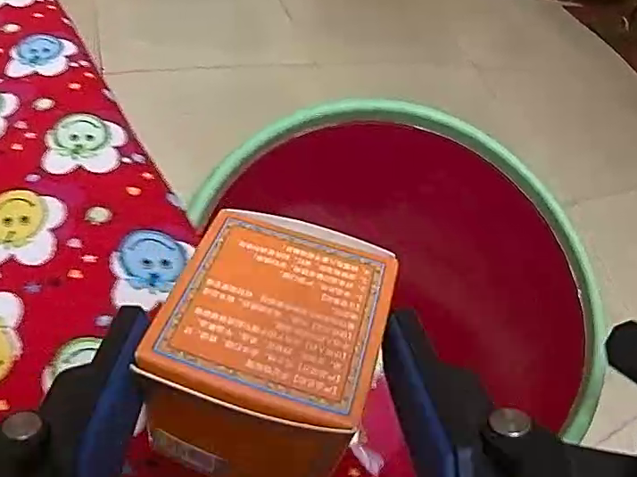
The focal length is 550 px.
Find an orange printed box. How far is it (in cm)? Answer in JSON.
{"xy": [258, 359], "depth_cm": 9.9}
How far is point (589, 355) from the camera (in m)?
0.25
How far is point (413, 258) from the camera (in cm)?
41.1
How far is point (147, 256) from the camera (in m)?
0.20
